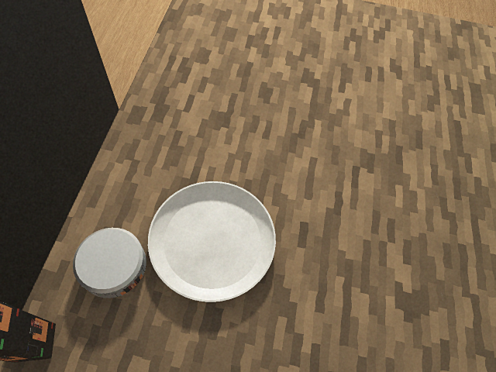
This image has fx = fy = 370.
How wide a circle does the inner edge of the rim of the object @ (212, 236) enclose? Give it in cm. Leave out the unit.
16.8

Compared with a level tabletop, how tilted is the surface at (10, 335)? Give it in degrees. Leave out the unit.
90

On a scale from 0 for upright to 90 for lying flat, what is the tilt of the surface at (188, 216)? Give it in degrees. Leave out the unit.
90

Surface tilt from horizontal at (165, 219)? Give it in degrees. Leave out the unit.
27

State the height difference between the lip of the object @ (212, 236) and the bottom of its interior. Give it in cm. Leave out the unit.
1.4

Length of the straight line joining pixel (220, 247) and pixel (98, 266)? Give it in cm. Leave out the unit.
15.7

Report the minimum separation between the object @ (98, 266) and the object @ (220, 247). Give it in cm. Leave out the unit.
0.6

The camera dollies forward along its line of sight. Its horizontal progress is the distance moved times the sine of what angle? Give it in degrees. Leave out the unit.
29

